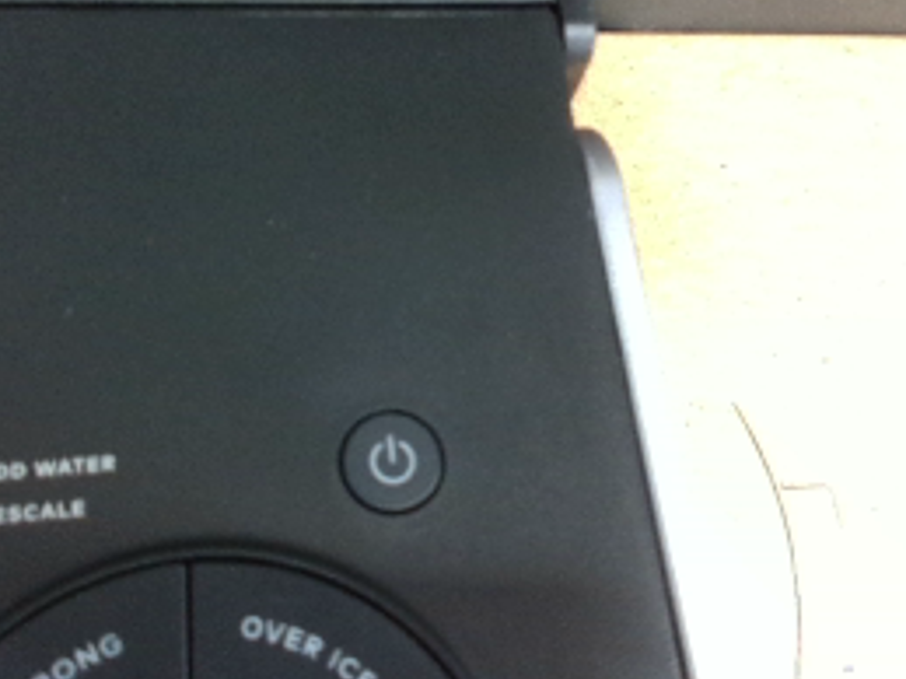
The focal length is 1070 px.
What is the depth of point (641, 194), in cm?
49.8
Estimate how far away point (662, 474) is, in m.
0.13
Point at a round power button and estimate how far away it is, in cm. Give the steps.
Location: (393, 453)
Edges: (344, 463), (442, 463)
Span in the image = 442 - 344 = 98 px
Real span ≈ 1.1 cm
Distance = focal length * real span / span in the image = 1070 * 1.1 / 98 = 12.0 cm
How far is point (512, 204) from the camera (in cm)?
14.0
